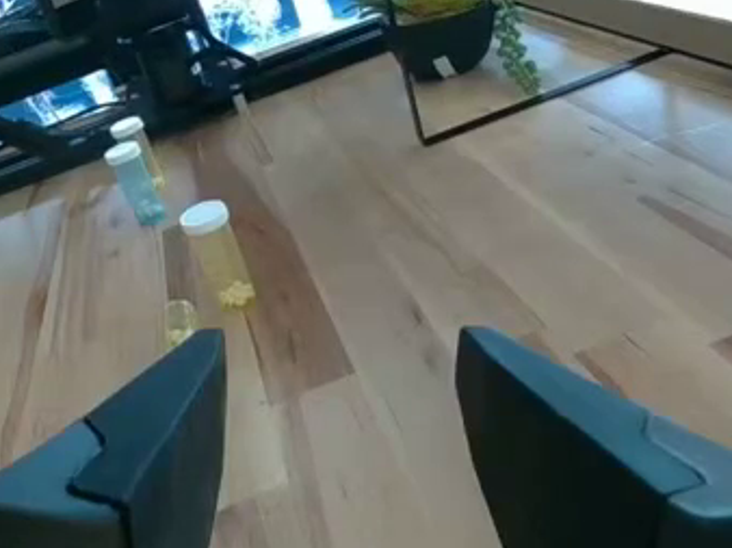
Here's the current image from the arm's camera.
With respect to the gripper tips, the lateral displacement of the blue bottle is 13.3 cm left.
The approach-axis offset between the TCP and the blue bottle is 42.2 cm.
